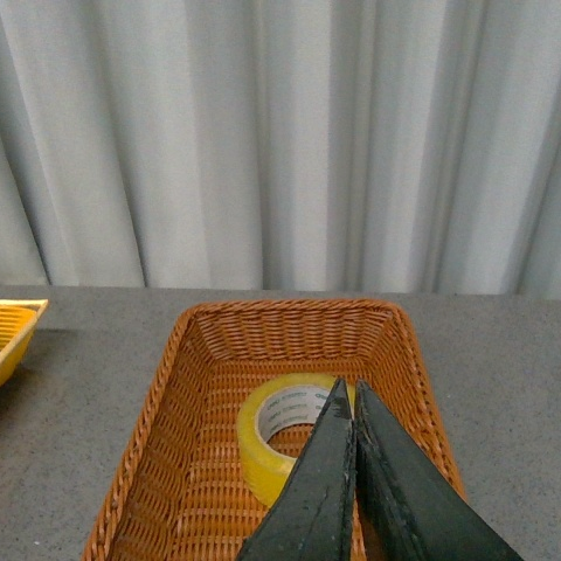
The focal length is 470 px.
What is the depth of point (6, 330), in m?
0.530
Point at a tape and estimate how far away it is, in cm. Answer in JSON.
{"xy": [290, 400], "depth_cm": 41.5}
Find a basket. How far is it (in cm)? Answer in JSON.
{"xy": [178, 503], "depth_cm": 36.7}
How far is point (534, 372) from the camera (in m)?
0.522
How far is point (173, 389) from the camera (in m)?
0.427
